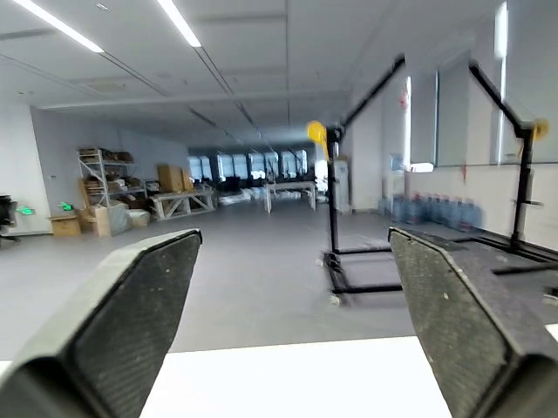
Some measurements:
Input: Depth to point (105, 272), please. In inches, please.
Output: 2.4 in
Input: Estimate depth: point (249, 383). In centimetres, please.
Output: 36.7 cm
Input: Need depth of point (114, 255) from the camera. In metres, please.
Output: 0.067 m
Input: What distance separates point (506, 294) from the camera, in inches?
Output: 2.2 in
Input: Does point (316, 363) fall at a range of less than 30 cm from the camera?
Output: No
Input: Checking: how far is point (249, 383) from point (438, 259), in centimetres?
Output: 37.6 cm
